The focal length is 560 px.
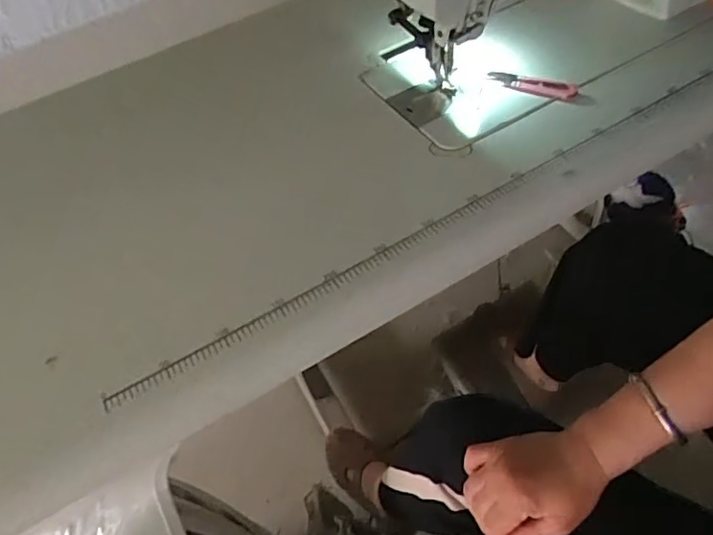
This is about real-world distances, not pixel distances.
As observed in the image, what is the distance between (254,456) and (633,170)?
804 millimetres

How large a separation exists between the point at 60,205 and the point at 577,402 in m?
0.871

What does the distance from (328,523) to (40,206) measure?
601 millimetres

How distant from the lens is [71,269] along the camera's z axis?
819 mm

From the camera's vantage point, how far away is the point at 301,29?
2.429 ft

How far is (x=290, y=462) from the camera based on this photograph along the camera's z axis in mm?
1055

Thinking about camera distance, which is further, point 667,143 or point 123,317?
point 123,317

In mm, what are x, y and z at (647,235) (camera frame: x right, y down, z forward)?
(370, -41, 716)

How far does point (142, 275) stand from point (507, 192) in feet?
1.969

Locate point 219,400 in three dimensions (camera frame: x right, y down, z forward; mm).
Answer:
(-109, 106, 448)

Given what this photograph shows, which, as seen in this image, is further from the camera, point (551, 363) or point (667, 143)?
point (551, 363)

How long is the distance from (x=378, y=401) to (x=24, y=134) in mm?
762

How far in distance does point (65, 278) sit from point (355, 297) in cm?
53.9

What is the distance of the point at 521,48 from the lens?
69.4cm

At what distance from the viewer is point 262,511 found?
1.008m

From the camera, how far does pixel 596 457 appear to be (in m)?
0.471

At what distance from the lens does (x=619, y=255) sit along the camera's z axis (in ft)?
2.403

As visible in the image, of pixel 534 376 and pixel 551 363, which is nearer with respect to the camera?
pixel 551 363

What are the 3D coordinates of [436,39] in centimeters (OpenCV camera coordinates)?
(7.8, -22.1, 54.7)

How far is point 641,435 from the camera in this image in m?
0.465

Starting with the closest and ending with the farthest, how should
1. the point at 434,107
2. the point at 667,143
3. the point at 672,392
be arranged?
1. the point at 672,392
2. the point at 667,143
3. the point at 434,107

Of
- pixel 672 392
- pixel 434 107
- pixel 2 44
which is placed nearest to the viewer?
pixel 672 392

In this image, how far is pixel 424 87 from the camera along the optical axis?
0.618m
